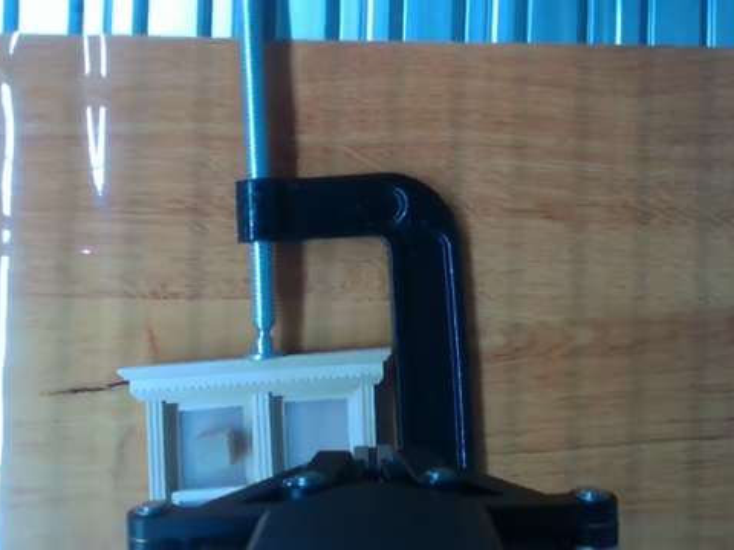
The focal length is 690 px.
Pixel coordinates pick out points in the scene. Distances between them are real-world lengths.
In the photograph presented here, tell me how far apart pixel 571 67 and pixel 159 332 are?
311mm

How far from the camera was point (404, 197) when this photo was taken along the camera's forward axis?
42.4 cm

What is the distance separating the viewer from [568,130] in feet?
1.44

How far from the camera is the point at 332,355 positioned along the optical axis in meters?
0.42

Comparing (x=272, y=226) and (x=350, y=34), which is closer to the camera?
(x=272, y=226)

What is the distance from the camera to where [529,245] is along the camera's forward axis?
43.8cm

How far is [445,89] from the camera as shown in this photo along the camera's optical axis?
17.30 inches

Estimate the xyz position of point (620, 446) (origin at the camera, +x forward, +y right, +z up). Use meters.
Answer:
(0.438, 0.161, -0.110)

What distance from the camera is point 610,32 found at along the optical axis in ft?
1.46

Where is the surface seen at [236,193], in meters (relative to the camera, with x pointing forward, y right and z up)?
(0.414, -0.078, 0.049)

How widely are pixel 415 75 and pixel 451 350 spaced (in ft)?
0.58

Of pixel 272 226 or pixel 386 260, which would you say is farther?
pixel 386 260

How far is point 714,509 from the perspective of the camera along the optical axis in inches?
17.25

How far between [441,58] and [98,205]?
0.23 metres

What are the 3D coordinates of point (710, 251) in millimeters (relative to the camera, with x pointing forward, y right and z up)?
(441, 221, 15)

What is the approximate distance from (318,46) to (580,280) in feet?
0.73

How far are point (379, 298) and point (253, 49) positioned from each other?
172 mm

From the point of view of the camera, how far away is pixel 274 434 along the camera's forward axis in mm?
427

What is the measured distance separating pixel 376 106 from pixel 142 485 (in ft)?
0.91

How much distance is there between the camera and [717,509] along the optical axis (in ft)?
1.44
